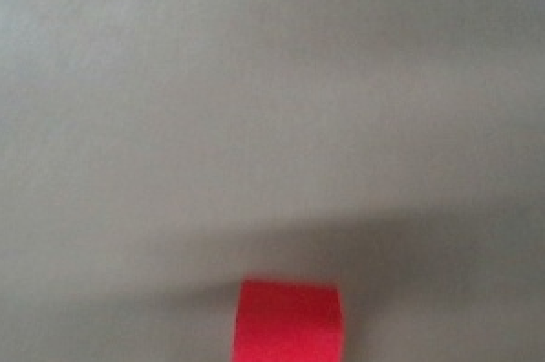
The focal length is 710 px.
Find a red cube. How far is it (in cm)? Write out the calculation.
Location: (288, 339)
Endpoints: (232, 346), (340, 356)
Apparent span = √((340 - 232)² + (356 - 346)²) = 108 px
Physical span ≈ 3.2 cm
Distance from the camera = focal length · physical span / apparent span = 710 · 3.2 / 108 = 21.0 cm
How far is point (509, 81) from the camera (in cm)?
22.4
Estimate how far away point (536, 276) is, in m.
0.24
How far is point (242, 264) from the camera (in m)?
0.24
